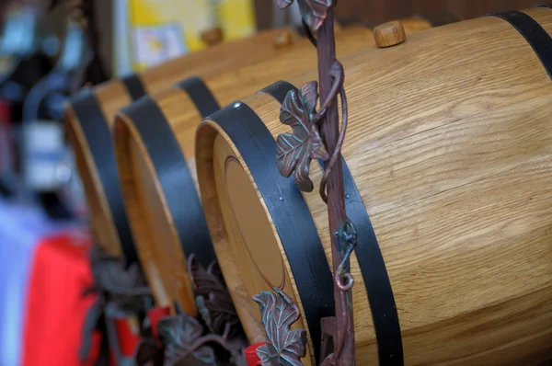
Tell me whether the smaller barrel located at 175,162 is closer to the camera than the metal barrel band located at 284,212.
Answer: No.
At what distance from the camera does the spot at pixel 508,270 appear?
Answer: The camera is separated from the spot at pixel 508,270 by 0.775 m.
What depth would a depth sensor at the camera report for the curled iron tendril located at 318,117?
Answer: The photo places the curled iron tendril located at 318,117 at a depth of 0.681 m.
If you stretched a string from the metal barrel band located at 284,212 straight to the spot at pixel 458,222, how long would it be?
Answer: As the crow flies, the metal barrel band located at 284,212 to the spot at pixel 458,222 is 0.128 m.
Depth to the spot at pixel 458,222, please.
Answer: In camera coordinates, the spot at pixel 458,222 has a depth of 0.771 m.
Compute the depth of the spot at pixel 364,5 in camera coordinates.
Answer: From the look of it, the spot at pixel 364,5 is 1.419 m from the camera.
